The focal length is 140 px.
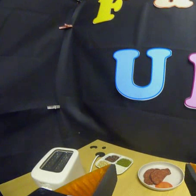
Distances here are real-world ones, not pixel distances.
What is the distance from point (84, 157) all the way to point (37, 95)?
61.2 centimetres

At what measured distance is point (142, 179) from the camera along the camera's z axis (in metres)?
0.47

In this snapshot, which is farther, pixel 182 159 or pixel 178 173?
pixel 182 159

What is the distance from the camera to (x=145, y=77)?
70.7 centimetres

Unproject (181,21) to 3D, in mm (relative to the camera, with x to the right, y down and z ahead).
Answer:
(375, -485, 548)

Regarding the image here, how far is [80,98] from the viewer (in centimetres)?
106.0

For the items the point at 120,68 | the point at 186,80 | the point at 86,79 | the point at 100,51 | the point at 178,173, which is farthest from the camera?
the point at 86,79

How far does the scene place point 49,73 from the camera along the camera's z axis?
1076mm

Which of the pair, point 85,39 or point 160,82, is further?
point 85,39

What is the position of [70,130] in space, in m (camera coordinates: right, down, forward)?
(-0.247, 0.296, 1.152)

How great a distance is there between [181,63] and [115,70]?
38.5cm

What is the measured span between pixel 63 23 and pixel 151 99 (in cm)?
107.2

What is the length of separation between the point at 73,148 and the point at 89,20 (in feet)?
3.88

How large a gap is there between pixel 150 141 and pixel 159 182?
12.79 inches

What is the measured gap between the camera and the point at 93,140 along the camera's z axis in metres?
1.04

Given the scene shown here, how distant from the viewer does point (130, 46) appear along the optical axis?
754 mm

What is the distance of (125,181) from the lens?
479 millimetres

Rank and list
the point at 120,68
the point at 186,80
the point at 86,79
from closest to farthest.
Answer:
the point at 186,80, the point at 120,68, the point at 86,79

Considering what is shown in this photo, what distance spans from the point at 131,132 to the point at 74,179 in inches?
19.94

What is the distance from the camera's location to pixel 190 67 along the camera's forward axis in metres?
0.54

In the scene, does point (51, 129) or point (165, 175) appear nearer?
point (165, 175)

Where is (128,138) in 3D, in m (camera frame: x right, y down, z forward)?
(0.177, 0.283, 0.819)

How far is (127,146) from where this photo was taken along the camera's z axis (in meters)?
0.84
